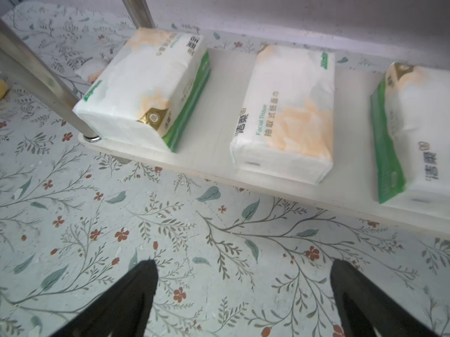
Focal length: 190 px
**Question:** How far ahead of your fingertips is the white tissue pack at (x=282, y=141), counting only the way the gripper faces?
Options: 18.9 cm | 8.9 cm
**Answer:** 8.9 cm

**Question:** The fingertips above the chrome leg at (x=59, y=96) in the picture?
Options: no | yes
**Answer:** no

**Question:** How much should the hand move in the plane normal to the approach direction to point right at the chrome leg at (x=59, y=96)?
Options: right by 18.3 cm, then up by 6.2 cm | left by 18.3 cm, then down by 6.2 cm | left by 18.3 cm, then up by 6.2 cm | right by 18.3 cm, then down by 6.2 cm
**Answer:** left by 18.3 cm, then up by 6.2 cm

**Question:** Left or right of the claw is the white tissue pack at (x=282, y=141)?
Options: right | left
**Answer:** right

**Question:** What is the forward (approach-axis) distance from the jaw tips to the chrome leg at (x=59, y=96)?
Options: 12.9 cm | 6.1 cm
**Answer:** 12.9 cm

